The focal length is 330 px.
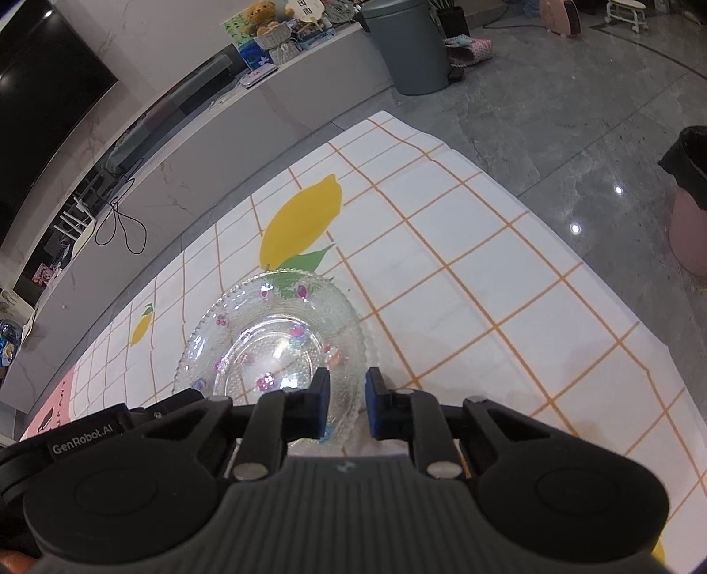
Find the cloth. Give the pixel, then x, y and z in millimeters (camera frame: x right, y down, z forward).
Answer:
[486,273], at (75, -13, 170)

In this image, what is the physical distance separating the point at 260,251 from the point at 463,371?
184 mm

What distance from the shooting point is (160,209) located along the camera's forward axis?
1133mm

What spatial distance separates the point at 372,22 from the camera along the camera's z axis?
826mm

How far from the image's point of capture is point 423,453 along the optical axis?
0.205 ft

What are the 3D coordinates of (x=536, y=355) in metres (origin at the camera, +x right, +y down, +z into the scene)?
(0.090, 0.027, 0.138)

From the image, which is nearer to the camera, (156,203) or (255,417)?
(255,417)

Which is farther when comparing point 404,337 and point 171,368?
point 171,368

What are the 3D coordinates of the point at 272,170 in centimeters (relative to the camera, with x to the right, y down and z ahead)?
(-28.5, -47.9, 116.7)

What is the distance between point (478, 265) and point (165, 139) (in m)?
1.499

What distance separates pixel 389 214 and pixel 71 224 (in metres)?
1.613

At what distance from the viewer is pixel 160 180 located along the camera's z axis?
1061 mm

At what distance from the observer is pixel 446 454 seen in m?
0.062

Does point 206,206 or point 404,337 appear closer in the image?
point 404,337

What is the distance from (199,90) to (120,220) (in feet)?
2.144

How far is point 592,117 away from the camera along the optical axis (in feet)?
2.143

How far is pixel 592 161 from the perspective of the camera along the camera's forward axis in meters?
0.597

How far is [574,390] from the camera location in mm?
121
